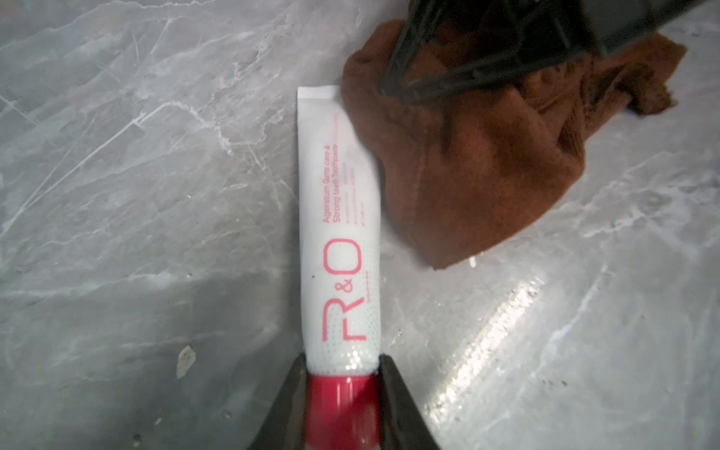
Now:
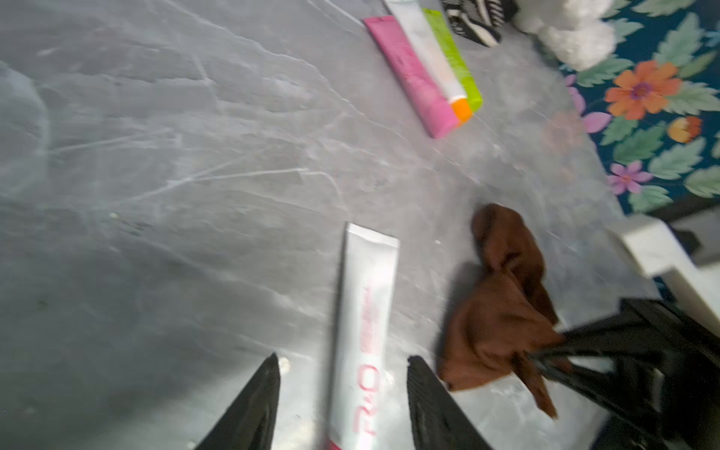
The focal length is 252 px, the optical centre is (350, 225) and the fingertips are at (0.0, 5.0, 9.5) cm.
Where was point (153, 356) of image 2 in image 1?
[37, 410]
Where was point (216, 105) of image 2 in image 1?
[26, 120]
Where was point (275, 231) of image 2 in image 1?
[128, 206]
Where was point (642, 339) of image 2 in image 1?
out of view
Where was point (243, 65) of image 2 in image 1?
[41, 61]
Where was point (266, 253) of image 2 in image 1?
[125, 236]
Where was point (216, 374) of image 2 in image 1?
[109, 402]
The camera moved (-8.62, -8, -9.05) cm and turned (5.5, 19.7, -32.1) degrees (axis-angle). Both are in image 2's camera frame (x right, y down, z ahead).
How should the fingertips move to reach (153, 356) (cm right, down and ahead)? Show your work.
Match in image 1: (37, 410)
Lens distortion: small
Without the rotation = (37, 410) rotated by (-5.5, -19.7, 32.1) degrees = (-621, 197)
Disparity in x = -621 - 153 = -774 px
Pixels from centre = -621 - 350 = -971 px
Depth = (focal length * move right - pixels from centre * move ahead) / disparity = (252 * (-8.62) - (-971) * (-9.05)) / (-774) = (-2172.24 - 8787.55) / (-774) = -10959.79 / (-774) = 14.2 cm
Right of the camera: about -11.1 cm
Down from the camera: about 6.9 cm
Offset = (right, down, depth) - fingertips = (-11.1, 6.9, 14.2) - (0.0, 5.0, 9.5) = (-11.1, 1.9, 4.7) cm
If I closed now, would that point be between the fingertips? no
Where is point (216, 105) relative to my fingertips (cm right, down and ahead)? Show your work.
Match in image 1: (26, 120)
Lens distortion: small
Without the rotation = (26, 120) rotated by (-5.5, -19.7, 32.1) degrees = (-106, -188)
Disparity in x = -106 - 216 = -322 px
Pixels from centre = -106 - 350 = -456 px
Depth = (focal length * move right - pixels from centre * move ahead) / disparity = (252 * (-8.62) - (-456) * (-9.05)) / (-322) = (-2172.24 - 4126.8) / (-322) = -6299.04 / (-322) = 19.6 cm
Right of the camera: about -10.4 cm
Down from the camera: about -8.8 cm
Offset = (right, down, depth) - fingertips = (-10.4, -8.8, 19.6) - (0.0, 5.0, 9.5) = (-10.4, -13.8, 10.1) cm
If I closed now, would that point be between the fingertips? no
